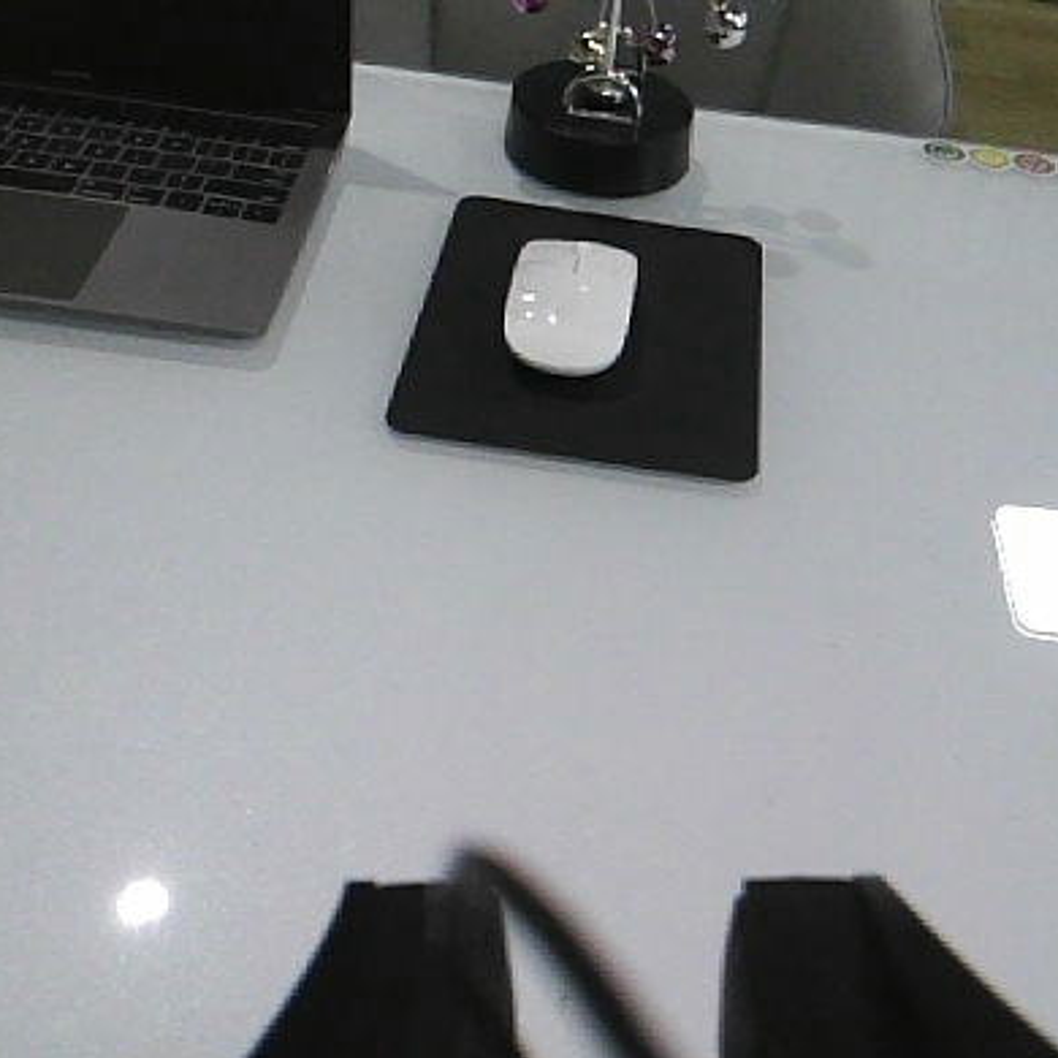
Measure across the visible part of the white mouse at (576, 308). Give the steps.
Actual size ≈ 5.5 cm
Edges: (509, 297), (627, 317)
Size in the image = √((627 - 509)² + (317 - 297)²) = 120 px
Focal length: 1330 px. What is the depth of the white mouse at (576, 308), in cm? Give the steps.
Distance from the camera = focal length × actual size / size in the image = 1330 × 5.5 / 120 = 61.0 cm
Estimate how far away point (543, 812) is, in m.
0.443
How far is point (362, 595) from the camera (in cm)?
50.4
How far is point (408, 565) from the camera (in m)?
0.518
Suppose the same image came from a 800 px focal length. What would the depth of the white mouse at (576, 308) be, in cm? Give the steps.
Distance from the camera = focal length × actual size / size in the image = 800 × 5.5 / 120 = 36.7 cm
